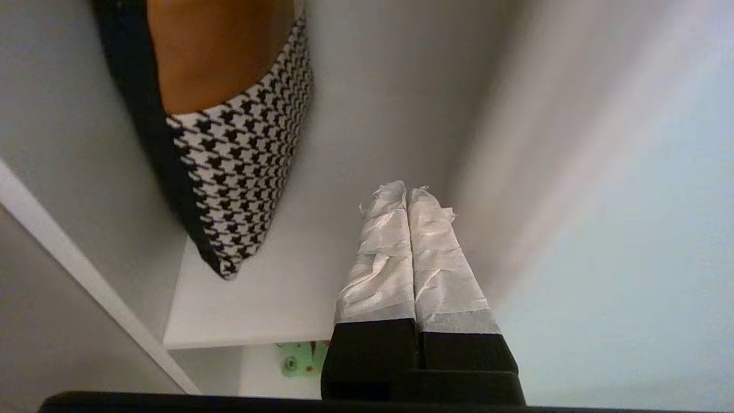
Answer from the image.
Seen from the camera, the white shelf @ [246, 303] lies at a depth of 419 millimeters.
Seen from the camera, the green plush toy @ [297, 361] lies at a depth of 804 millimeters.
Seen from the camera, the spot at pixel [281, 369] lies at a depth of 803 millimeters.
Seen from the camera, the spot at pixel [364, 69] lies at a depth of 660 millimeters.
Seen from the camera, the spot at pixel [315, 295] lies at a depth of 435 millimeters.
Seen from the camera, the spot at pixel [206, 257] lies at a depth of 427 millimeters.
